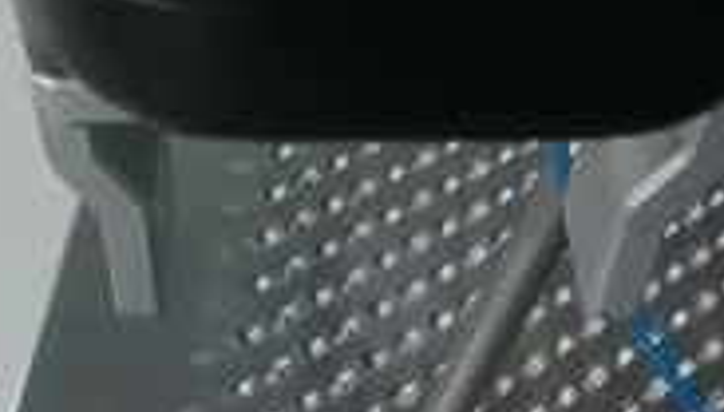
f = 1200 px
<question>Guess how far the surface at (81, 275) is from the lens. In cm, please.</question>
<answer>That's 37.1 centimeters.</answer>
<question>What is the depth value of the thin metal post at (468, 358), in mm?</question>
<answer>Its depth is about 276 millimeters.</answer>
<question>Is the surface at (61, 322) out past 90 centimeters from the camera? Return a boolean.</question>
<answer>False</answer>
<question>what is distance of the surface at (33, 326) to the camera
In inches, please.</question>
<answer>About 14.1 inches.</answer>
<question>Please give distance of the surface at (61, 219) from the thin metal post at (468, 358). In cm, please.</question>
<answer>It comes to 16.6 centimeters.</answer>
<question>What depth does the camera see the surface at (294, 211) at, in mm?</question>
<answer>Roughly 407 millimeters.</answer>
